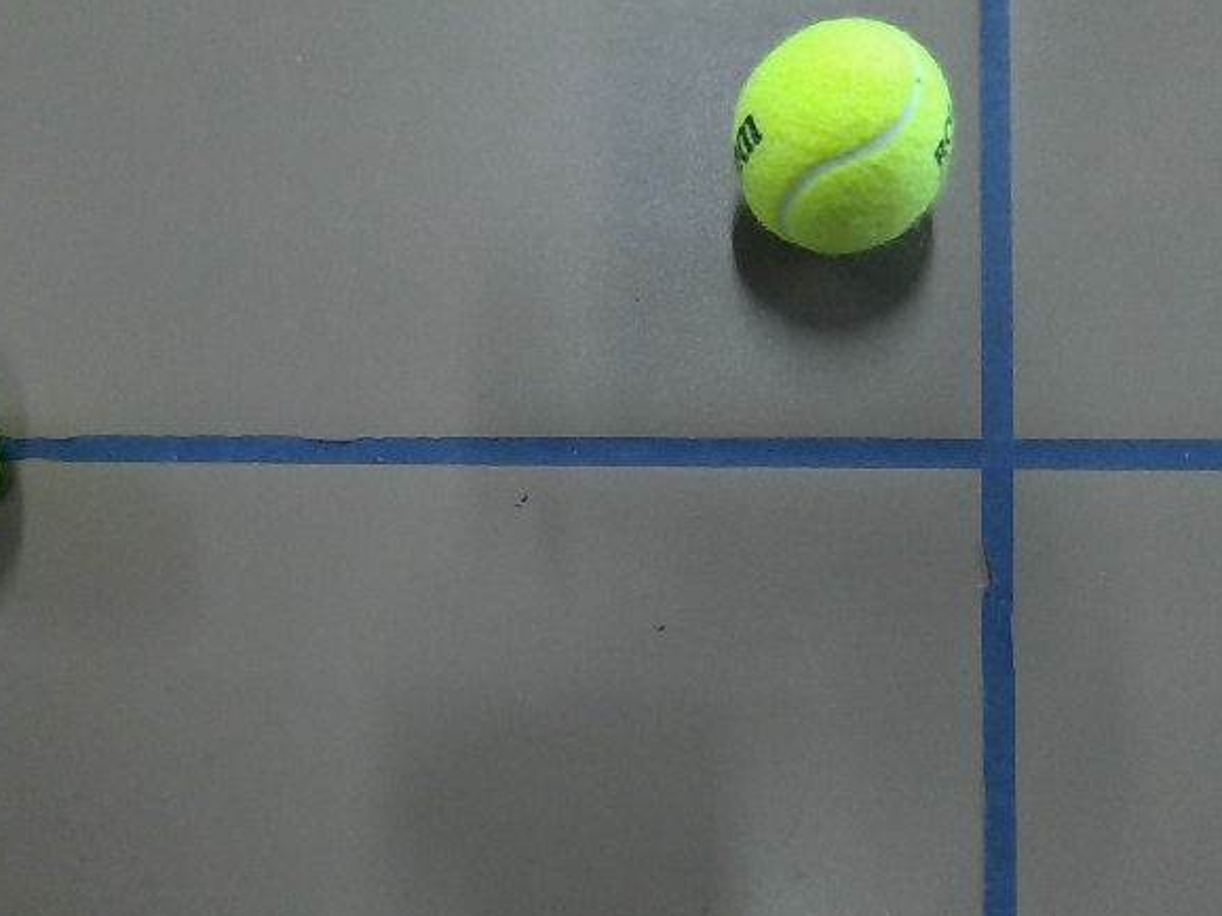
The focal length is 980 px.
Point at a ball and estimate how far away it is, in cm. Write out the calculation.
Position in the image: (843, 119)
Endpoints: (735, 137), (952, 137)
Span in pixels = 952 - 735 = 217 px
Physical span ~ 6.3 cm
Depth = focal length * physical span / span in pixels = 980 * 6.3 / 217 = 28.5 cm
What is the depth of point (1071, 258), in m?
0.324
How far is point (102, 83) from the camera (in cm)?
37.4
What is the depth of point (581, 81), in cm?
35.1
